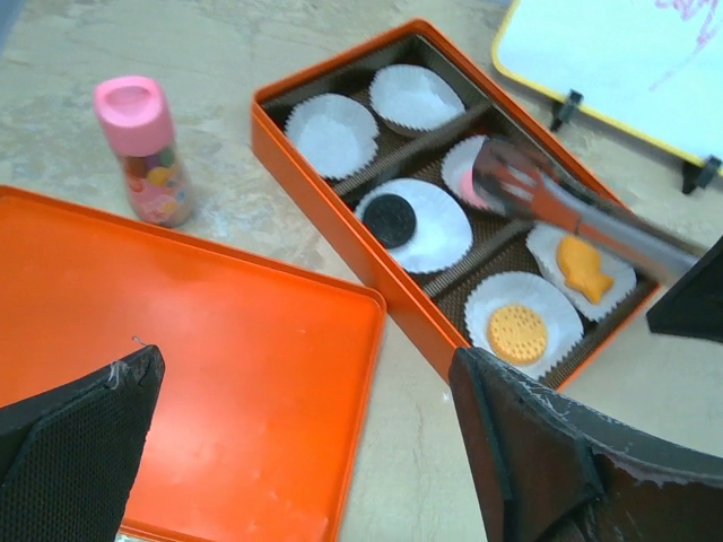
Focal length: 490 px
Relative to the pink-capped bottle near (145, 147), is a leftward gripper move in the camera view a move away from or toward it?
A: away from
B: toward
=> B
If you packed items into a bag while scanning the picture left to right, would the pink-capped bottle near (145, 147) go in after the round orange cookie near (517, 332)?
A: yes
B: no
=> B
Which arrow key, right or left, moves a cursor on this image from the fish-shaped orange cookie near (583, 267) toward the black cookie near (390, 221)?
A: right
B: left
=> B
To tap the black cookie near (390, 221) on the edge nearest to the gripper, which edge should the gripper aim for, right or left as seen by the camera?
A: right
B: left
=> B
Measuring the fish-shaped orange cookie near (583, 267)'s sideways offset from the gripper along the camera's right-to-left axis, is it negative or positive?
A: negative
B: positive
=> A
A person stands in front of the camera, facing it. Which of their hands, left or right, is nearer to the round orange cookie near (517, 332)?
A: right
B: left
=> B
